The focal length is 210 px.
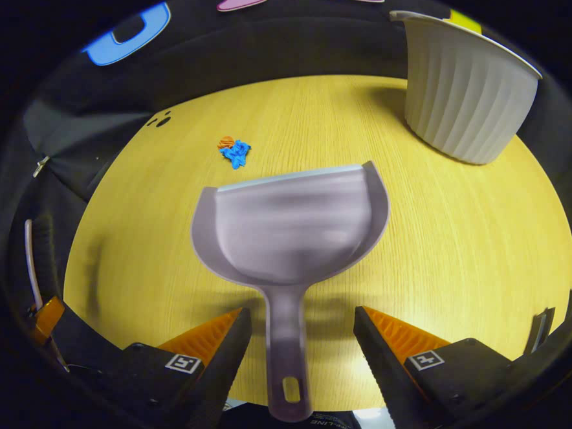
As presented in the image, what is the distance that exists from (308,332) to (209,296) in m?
0.107

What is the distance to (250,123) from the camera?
347 mm

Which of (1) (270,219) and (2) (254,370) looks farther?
(1) (270,219)

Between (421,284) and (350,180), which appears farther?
(350,180)

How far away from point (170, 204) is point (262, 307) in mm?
209

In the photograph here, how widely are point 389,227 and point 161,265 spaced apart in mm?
270

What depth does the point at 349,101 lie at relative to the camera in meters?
0.344

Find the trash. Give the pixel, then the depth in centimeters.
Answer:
(235, 151), 27.4 centimeters

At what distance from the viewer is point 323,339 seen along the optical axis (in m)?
0.148

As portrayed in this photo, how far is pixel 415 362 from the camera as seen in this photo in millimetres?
52

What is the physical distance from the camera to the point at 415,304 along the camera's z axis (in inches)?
5.75

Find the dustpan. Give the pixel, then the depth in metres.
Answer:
[292,228], 0.209 metres

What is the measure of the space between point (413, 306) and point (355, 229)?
10.4 cm

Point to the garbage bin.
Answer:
(464, 92)

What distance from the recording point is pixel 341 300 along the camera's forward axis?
16.5cm

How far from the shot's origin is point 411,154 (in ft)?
0.798

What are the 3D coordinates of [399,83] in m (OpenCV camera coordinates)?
(0.296, -0.410, 0.389)

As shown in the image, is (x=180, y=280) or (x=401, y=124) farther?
(x=401, y=124)

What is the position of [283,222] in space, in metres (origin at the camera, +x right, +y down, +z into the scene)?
(-0.002, 0.010, 0.214)

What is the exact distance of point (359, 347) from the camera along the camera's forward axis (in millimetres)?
137
